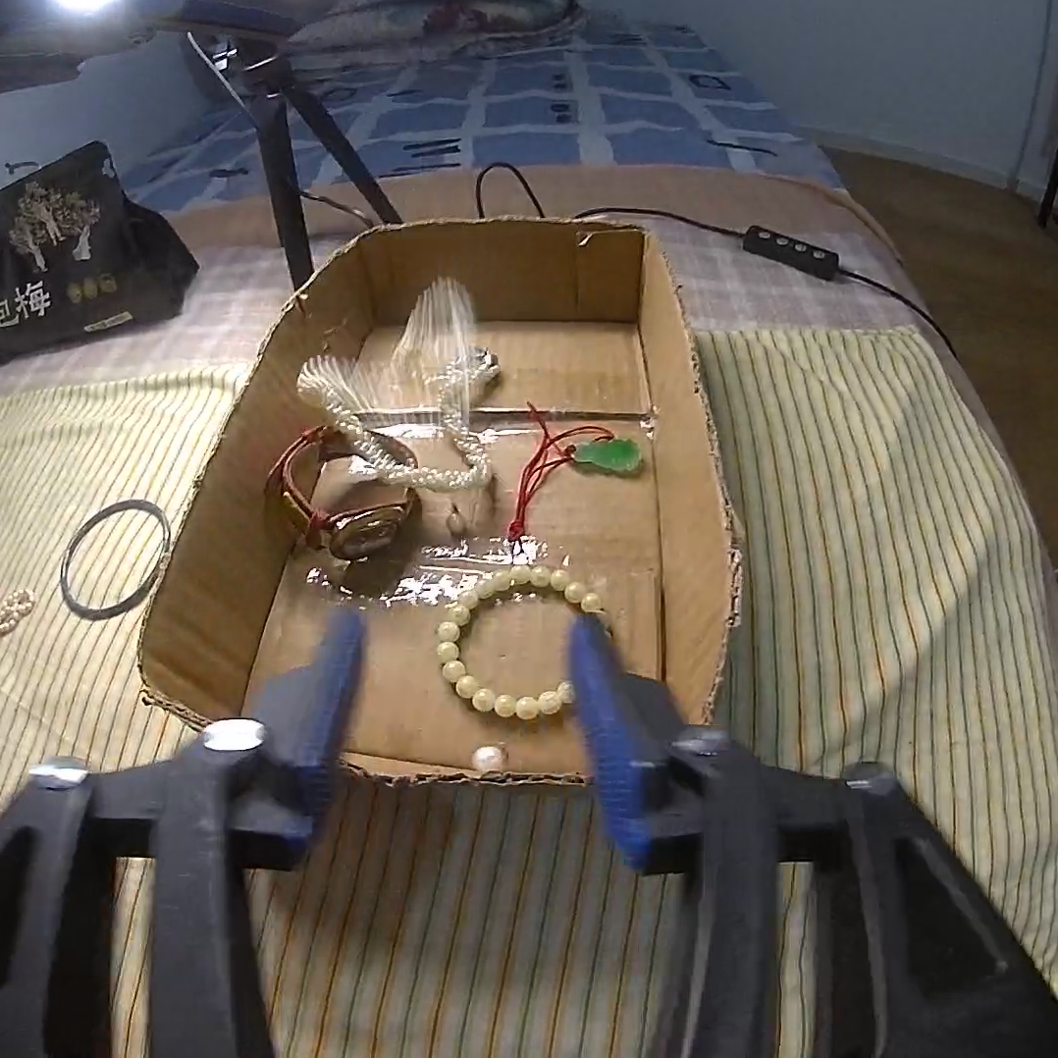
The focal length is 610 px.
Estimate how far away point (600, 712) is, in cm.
8.7
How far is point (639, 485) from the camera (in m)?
0.25
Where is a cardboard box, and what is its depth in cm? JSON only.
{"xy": [576, 302], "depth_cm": 32.0}
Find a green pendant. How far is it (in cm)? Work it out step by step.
Position in the image: (608, 452)
Edges: (572, 456), (641, 456)
Size in the image = 641 − 572 = 69 px
Real size ≈ 3.1 cm
Distance = focal length × real size / size in the image = 610 × 3.1 / 69 = 27.4 cm
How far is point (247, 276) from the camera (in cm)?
43.2
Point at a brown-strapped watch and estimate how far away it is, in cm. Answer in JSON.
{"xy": [357, 533], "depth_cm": 22.7}
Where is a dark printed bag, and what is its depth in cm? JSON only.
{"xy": [52, 258], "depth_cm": 37.1}
